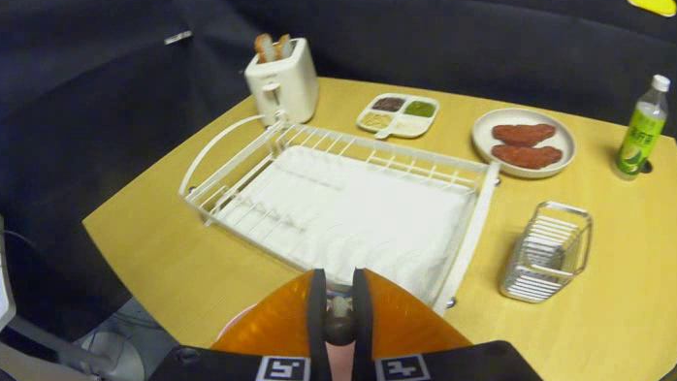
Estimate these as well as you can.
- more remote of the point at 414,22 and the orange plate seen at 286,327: point at 414,22
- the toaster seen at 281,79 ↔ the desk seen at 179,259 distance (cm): 42.6
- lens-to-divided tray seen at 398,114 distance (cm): 63.6
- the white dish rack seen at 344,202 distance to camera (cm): 48.2
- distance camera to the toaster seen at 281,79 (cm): 58.7
